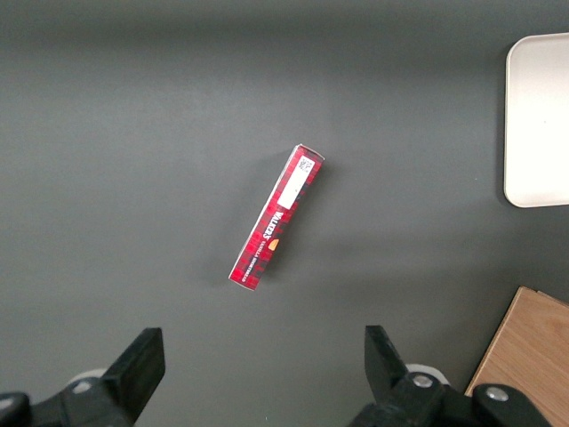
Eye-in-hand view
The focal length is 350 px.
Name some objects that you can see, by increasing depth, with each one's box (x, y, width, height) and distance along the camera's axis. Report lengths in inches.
1. red plaid box: [228, 145, 97, 145], 18.4 in
2. white tray: [504, 33, 65, 174], 21.4 in

